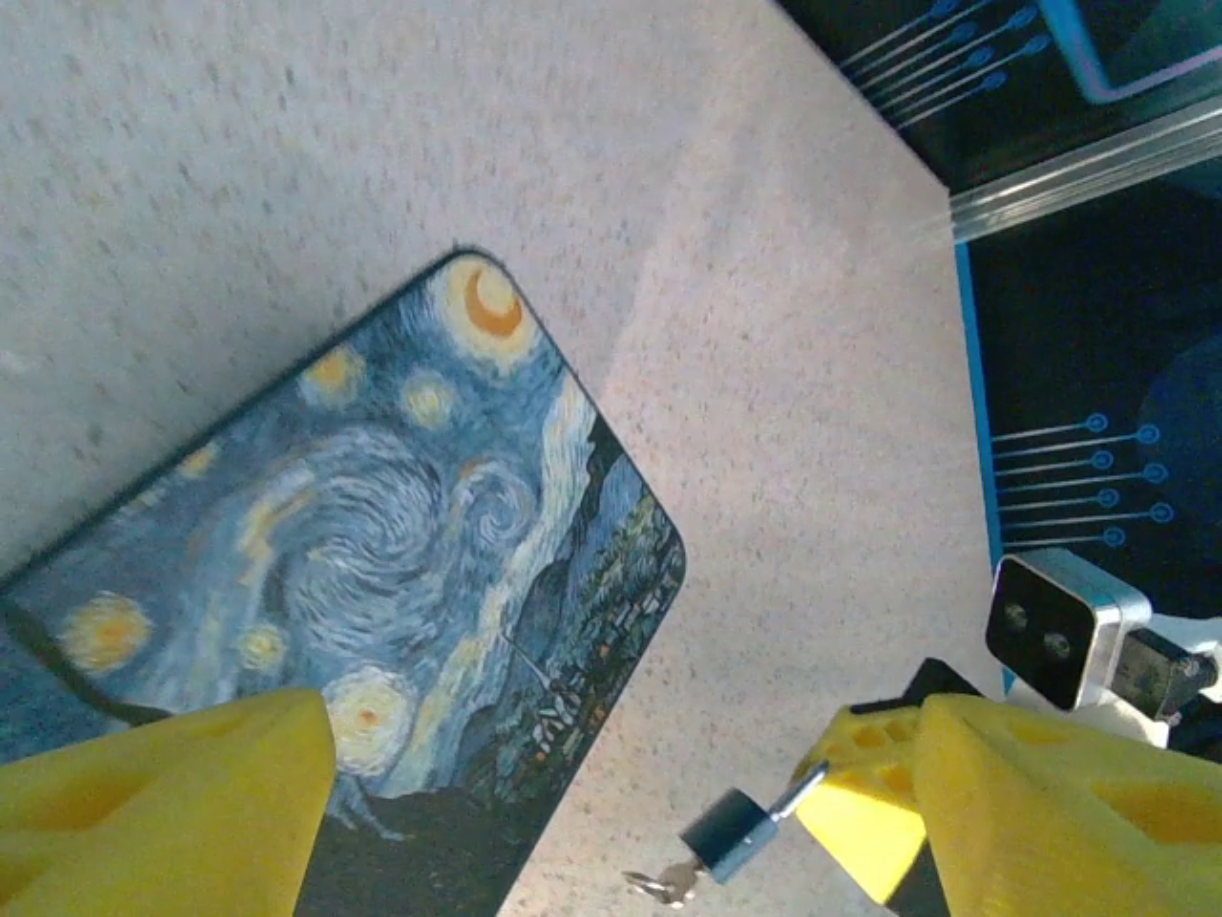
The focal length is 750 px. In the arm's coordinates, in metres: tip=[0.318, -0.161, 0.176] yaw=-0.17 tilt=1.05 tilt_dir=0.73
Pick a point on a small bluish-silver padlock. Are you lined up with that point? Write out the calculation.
Small bluish-silver padlock: pixel (736, 833)
Spot straight below the gripper: (179, 690)
Gap right in the picture ≈ 0.131 m
Gap up in the picture ≈ -0.040 m
Picture right, in the arm's axes = (cos(yaw), sin(yaw)) = (cos(-0.17), sin(-0.17)) = (0.986, -0.169)
Picture up, in the arm's axes = (-sin(yaw), cos(yaw)) = (0.169, 0.986)
Move = gap right × picture right + gap up × picture up = 0.131 × (0.986, -0.169) + (-0.040) × (0.169, 0.986) = (0.122, -0.062) m
Goal = tip + move = (0.318, -0.161) + (0.122, -0.062) = (0.440, -0.223) m
Distance to move = √(0.122² + (-0.062)²) = 0.137 m
Lined up (within 0.02 m)? 0.137 ≥ 0.02, so no
